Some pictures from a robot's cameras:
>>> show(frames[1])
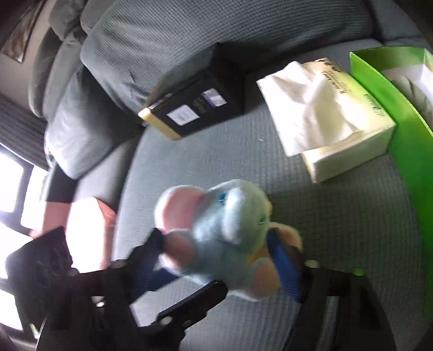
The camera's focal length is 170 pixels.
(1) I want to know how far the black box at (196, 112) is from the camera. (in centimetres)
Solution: Maybe 24.6 centimeters.
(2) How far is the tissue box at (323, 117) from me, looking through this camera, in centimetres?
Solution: Roughly 10.5 centimeters from the viewpoint.
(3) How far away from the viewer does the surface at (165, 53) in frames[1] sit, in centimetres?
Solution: Close to 27.1 centimeters.
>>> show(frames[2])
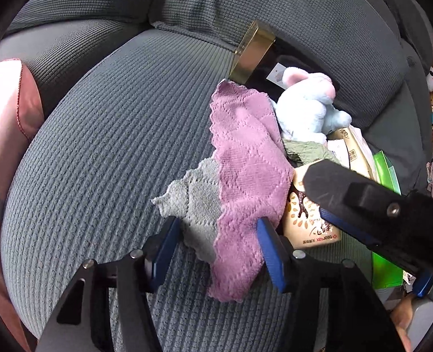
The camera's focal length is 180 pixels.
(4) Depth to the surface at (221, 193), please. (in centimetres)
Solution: 13.9 centimeters.
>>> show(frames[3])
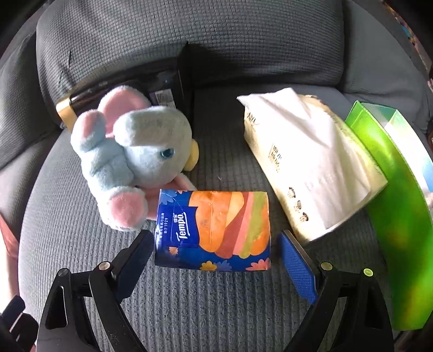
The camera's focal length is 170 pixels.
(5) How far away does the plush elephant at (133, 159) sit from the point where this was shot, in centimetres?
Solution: 10.9 centimeters or so.
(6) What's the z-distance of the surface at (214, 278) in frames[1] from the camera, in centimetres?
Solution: That's 10.2 centimeters.
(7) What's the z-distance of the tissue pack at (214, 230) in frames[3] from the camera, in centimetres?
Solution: Somewhere near 9.6 centimeters.
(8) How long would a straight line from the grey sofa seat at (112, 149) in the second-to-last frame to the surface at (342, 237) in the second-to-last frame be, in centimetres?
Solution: approx 29.5 centimeters
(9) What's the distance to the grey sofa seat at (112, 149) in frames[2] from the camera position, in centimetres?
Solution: I'd estimate 12.7 centimeters.
